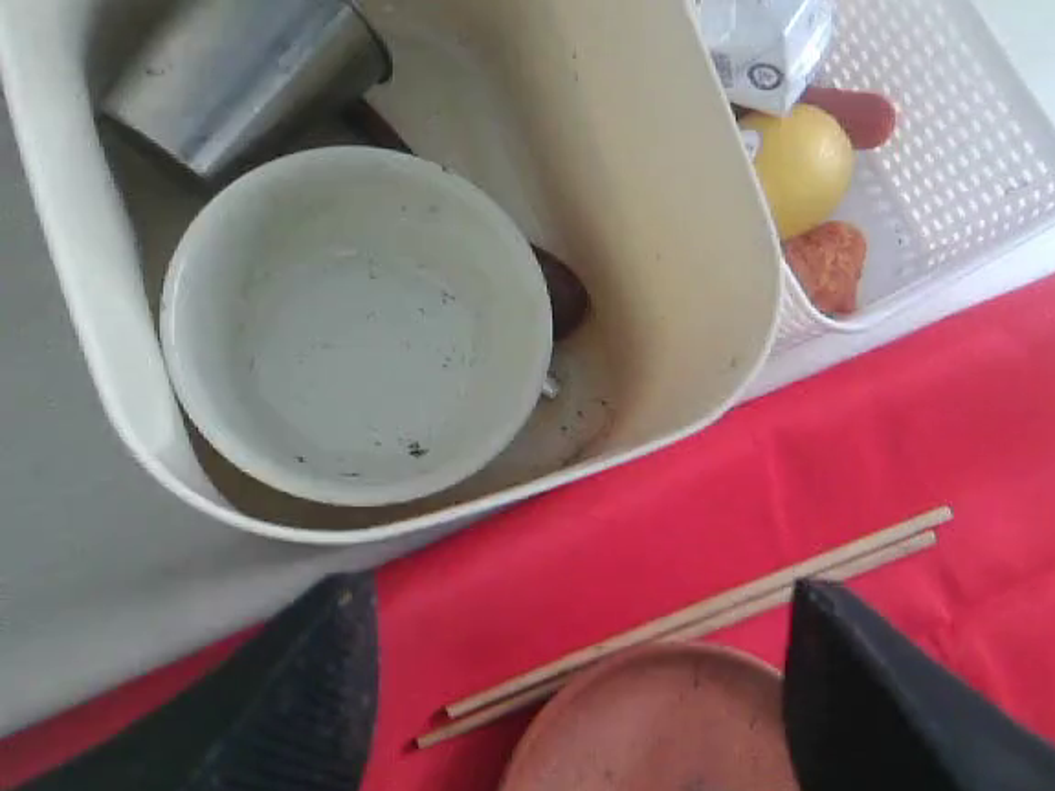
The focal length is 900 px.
### Which lies at the greater depth: the dark spoon at (564, 296) or the steel cup at (241, 76)?
[A] the steel cup
[B] the dark spoon
B

### If you stretched a string from the plate at (661, 780) straight to the dark spoon at (564, 296), how long would it be?
[A] 0.138 m
[B] 0.194 m
[C] 0.274 m
B

### how far is the pale bowl at (358, 322) from the steel cup at (241, 76) in real life
[A] 0.163 m
[B] 0.475 m
[C] 0.278 m
[D] 0.096 m
D

### Would a 0.073 m slot accommodate the pale bowl at (358, 322) widthwise?
[A] No
[B] Yes
A

